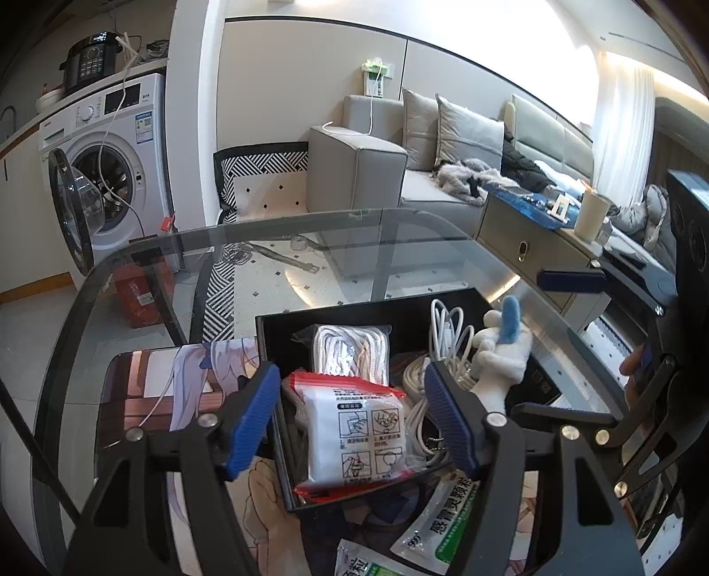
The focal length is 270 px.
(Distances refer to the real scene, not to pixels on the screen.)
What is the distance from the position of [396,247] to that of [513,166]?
4.712ft

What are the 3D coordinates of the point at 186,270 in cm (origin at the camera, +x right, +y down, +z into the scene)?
(-22.8, -3.3, 32.2)

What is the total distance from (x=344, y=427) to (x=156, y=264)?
371 millimetres

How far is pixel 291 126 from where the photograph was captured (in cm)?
126.1

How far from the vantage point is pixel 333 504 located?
9.1 cm

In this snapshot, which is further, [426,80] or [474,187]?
[426,80]

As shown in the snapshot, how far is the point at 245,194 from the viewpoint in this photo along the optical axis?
140.8 cm

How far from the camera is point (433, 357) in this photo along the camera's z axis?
17.7cm

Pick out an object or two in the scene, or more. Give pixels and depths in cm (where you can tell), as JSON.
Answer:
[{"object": "glass table", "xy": [310, 231]}, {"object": "black box", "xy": [450, 303], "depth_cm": 21.3}]

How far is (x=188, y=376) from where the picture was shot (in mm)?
200

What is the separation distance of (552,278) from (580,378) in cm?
19.4

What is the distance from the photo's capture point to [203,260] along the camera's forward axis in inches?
13.66

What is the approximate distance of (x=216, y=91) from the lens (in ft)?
3.166

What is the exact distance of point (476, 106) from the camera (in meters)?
1.432

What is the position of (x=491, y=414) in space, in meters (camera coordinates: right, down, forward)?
(0.047, 0.040, 0.077)

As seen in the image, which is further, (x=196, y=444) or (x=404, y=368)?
(x=404, y=368)

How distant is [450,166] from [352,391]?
1.157 meters

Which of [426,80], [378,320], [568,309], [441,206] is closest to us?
[378,320]
